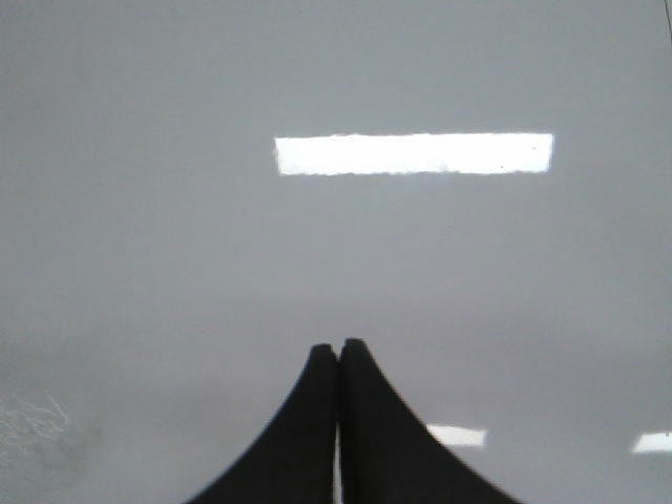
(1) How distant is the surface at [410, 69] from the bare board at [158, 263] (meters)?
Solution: 0.235 m.
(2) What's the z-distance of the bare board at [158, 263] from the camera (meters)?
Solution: 0.370 m.
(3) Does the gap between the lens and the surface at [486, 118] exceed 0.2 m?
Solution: Yes.
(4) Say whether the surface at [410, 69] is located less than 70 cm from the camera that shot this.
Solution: Yes.
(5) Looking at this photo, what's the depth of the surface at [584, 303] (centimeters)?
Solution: 35.2 cm.
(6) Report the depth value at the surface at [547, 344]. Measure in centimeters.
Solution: 34.7 cm.
